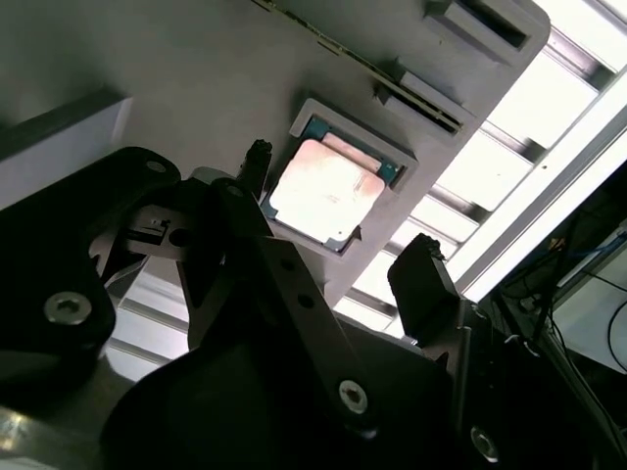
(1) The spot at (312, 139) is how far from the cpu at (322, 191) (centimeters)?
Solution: Best guess: 2.4 centimeters.
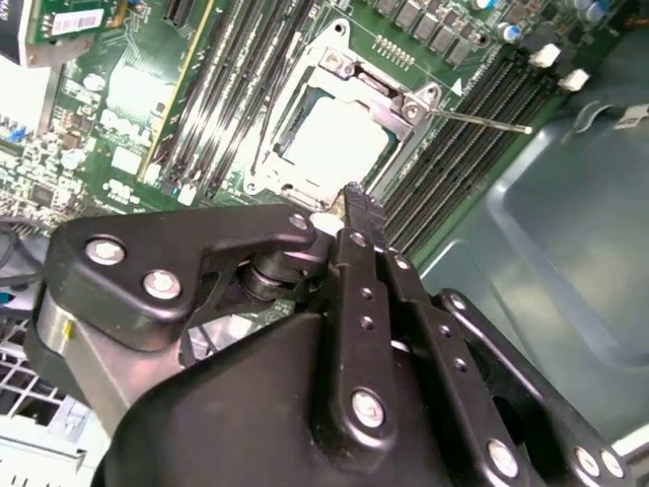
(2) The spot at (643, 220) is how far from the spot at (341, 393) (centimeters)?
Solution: Best guess: 14.9 centimeters.
